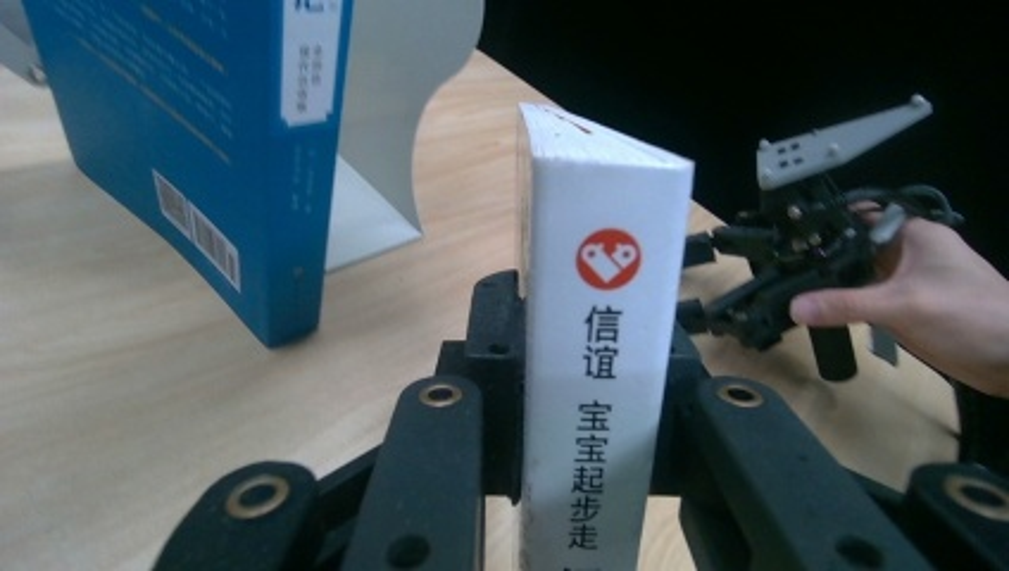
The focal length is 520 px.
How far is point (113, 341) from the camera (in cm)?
22.5
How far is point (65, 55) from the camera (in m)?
0.23
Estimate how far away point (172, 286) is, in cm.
25.4
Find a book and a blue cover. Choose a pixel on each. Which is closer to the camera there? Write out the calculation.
Book: pixel (608, 184), depth ≈ 6.2 cm
Blue cover: pixel (198, 82), depth ≈ 18.2 cm
Compare the depths: 6.2 < 18.2
Closer: book
